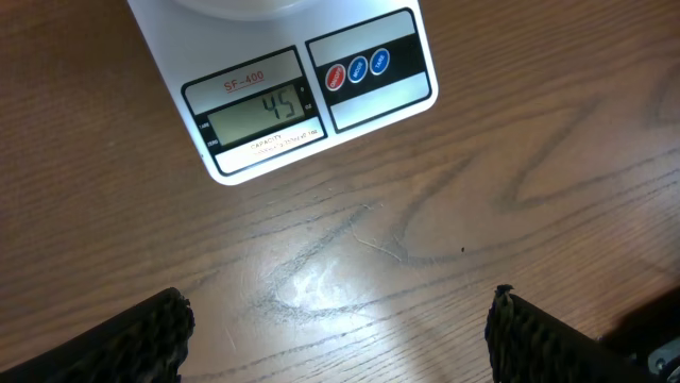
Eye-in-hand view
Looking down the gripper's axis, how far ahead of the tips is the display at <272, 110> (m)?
0.128 metres
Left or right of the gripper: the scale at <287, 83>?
Left
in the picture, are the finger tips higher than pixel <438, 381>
Yes
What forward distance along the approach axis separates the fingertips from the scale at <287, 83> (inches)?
5.2 inches
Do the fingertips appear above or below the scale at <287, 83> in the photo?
Below
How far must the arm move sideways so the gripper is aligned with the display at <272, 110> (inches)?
1.6 inches left
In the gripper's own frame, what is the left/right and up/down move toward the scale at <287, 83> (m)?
0.031 metres left, 0.041 metres up
